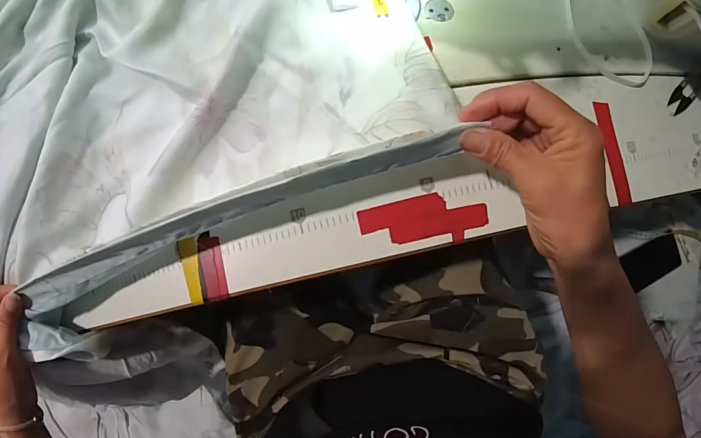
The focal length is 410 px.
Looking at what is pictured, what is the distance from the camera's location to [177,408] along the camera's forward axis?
596mm

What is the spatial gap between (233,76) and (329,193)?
4.65 inches

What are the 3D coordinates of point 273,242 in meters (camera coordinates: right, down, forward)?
(-0.058, 0.017, 0.303)

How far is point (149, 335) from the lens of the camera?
367 mm

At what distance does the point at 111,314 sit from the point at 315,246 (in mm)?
191

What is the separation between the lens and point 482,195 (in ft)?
0.992

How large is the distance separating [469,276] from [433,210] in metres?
0.149

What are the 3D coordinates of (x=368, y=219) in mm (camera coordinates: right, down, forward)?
(13, 0, 303)

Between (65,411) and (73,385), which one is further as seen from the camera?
(65,411)

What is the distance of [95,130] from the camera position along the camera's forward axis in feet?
1.000

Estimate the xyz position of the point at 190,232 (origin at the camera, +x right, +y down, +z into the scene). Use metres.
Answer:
(-0.106, 0.006, 0.258)

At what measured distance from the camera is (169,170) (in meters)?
0.290

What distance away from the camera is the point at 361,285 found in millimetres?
530

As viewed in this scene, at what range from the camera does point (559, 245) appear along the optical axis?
0.220 m

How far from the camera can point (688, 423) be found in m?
0.858

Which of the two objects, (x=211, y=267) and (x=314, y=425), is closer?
(x=211, y=267)

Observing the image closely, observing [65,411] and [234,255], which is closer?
[234,255]

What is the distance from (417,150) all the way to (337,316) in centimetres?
32.5

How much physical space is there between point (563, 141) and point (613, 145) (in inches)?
5.58

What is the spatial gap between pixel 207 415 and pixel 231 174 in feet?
1.584

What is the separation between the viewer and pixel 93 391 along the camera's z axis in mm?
343
